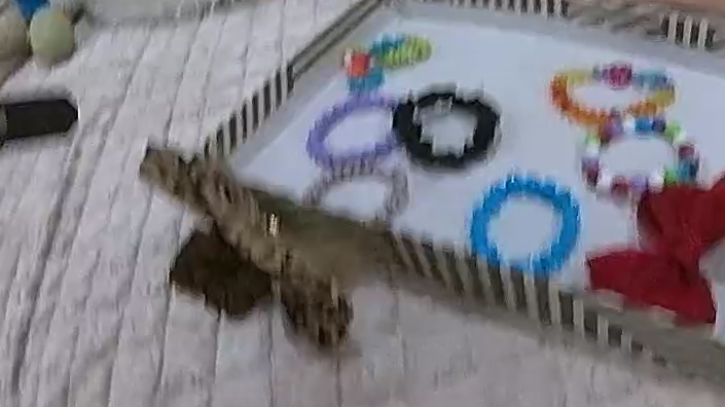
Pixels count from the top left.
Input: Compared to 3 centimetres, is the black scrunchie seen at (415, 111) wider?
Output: yes
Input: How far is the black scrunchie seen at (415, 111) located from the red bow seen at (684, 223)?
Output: 17.4 centimetres
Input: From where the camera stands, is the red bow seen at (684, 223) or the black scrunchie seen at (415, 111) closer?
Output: the red bow
